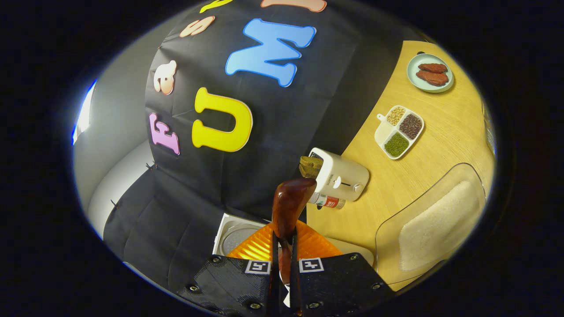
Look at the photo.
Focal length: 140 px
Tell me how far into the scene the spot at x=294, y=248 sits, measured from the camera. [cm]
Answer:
Approximately 8.2 centimetres
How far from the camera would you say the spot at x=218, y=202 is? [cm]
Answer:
Approximately 94.8 centimetres
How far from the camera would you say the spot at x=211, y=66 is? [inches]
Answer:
Approximately 16.9 inches
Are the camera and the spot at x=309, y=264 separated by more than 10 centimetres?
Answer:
No
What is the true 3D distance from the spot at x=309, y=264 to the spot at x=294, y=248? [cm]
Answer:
Approximately 2.5 centimetres
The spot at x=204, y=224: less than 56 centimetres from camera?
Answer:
No
